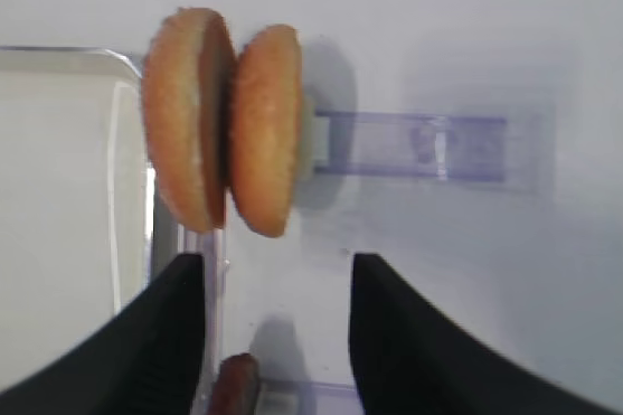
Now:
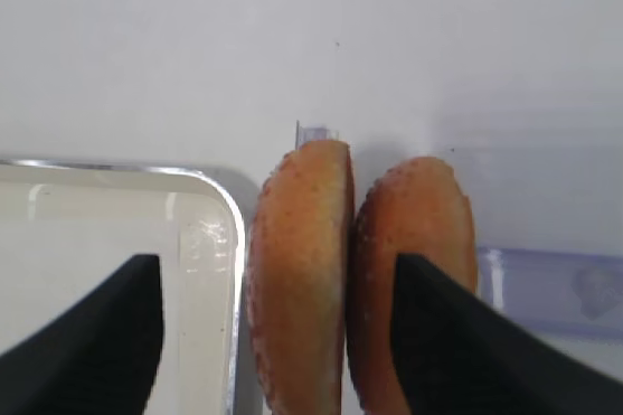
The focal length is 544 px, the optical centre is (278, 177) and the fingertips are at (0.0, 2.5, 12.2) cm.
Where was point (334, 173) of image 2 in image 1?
[197, 22]
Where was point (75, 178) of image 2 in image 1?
[13, 61]
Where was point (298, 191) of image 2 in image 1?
[171, 34]
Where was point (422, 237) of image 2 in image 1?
[265, 72]
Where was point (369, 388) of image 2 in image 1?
[239, 197]
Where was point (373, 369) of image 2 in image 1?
[240, 177]
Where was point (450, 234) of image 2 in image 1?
[284, 69]
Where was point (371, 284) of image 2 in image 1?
[234, 112]
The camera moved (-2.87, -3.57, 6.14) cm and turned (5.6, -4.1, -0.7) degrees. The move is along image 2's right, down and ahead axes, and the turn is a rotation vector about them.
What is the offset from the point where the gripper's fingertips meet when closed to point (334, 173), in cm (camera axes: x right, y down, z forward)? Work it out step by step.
Same point in image 1: (197, 22)
Lens distortion: small
Corrected for the turn = (197, 22) rotated by (-5.6, 4.1, 0.7) degrees = (239, 78)
Disparity in x = 239 − 334 = -95 px
Pixels from centre = 239 − 278 = -39 px
Depth = (focal length × move right − pixels from centre × move ahead) / disparity = (544 × (-2.87) − (-39) × 6.14) / (-95) = (-1561.28 − (-239.46)) / (-95) = -1321.82 / (-95) = 13.9 cm
Right of the camera = (x − centre x) × depth / focal length = (334 − 278) × 13.9 / 544 = 1.4 cm
Down from the camera = (y − centre y) × depth / focal length = (173 − 177) × 13.9 / 544 = -0.1 cm
Offset = (right, down, depth) − fingertips = (1.4, -0.1, 13.9) − (0.0, 2.5, 12.2) = (1.4, -2.6, 1.7) cm
Between the fingers? no
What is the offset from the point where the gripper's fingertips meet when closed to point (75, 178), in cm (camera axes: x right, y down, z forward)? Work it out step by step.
Same point in image 1: (13, 61)
Lens distortion: small
Corrected for the turn = (13, 61) rotated by (-5.6, 4.1, 0.7) degrees = (64, 116)
Disparity in y = 116 − 178 = -62 px
Pixels from centre = 116 − 177 = -61 px
Depth = (focal length × move down − pixels from centre × move ahead) / disparity = (544 × (-3.57) − (-61) × 6.14) / (-62) = (-1942.08 − (-374.54)) / (-62) = -1567.54 / (-62) = 25.3 cm
Right of the camera = (x − centre x) × depth / focal length = (75 − 278) × 25.3 / 544 = -9.4 cm
Down from the camera = (y − centre y) × depth / focal length = (178 − 177) × 25.3 / 544 = 0.0 cm
Offset = (right, down, depth) − fingertips = (-9.4, 0.0, 25.3) − (0.0, 2.5, 12.2) = (-9.4, -2.5, 13.1) cm
Between the fingers? no
